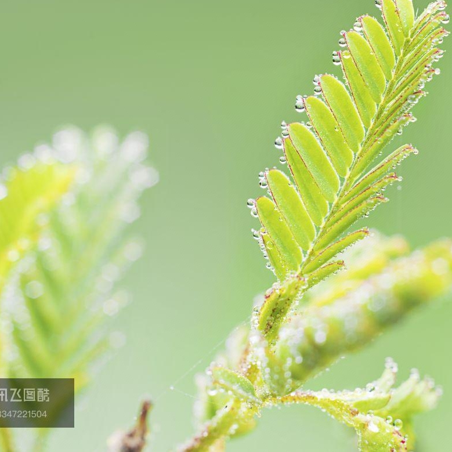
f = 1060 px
Find the distance between the spot at <92, 201> and the compound fern-like leaf located at <348, 138>.
(A) 5.6 cm
(B) 3.0 cm
B
camera to the spot at <92, 201> distance pls
(A) 11.2 cm
(B) 2.2 cm
(C) 3.8 cm
(D) 6.6 cm
A
Along the viewing direction, how far away is the compound fern-like leaf located at <348, 138>?
(A) 51.5 cm
(B) 17.3 cm
(C) 29.8 cm
(D) 10.0 cm
D
If I'm looking through this camera, how far away is the leaf midrib located at <357, 157>?
(A) 20.0 cm
(B) 40.5 cm
(C) 4.9 cm
(D) 9.9 cm
D
Find the distance between the spot at <64, 193> and the camera.
(A) 11.1 cm
(B) 33.2 cm
(C) 19.2 cm
(D) 57.6 cm
A
At what distance from the camera does the spot at <106, 158> appear?
(A) 5.8 cm
(B) 11.8 cm
(C) 16.8 cm
(D) 8.3 cm
B
Range to the spot at <383, 167>?
(A) 9.9 cm
(B) 19.3 cm
A
